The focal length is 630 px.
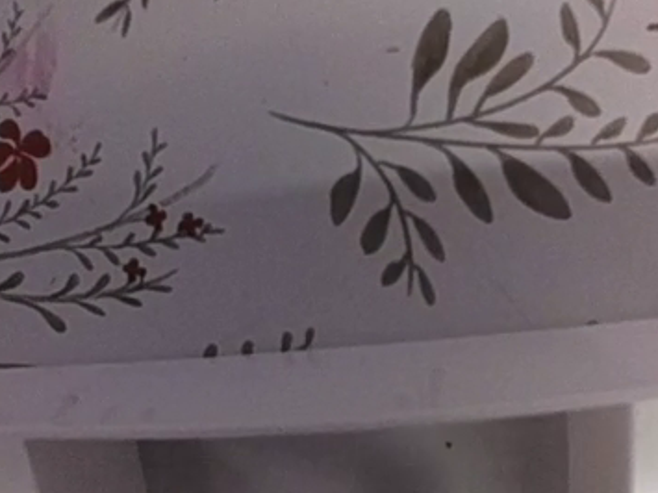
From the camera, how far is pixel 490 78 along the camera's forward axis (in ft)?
0.319

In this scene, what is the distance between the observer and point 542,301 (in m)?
0.100

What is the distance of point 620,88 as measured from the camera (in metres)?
0.094

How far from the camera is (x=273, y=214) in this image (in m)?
0.104

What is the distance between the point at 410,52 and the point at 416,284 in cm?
3.8

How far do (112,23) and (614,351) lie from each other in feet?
0.338

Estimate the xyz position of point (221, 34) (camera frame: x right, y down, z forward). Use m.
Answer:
(-0.019, -0.036, 0.102)

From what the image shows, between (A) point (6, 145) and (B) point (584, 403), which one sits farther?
(A) point (6, 145)

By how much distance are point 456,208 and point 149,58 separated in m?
0.059

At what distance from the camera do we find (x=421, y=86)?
9.9 cm

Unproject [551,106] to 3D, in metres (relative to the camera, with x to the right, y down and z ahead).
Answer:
(0.036, -0.023, 0.096)

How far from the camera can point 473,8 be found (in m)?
0.096

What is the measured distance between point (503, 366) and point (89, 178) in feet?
0.256

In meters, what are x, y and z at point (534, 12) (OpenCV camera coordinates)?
(0.033, -0.039, 0.095)

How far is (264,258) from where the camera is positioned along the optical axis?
0.105 meters

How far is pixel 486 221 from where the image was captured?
0.327ft

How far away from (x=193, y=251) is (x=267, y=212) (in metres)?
0.015

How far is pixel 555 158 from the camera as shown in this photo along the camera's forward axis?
97 mm

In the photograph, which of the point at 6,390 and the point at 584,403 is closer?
the point at 584,403
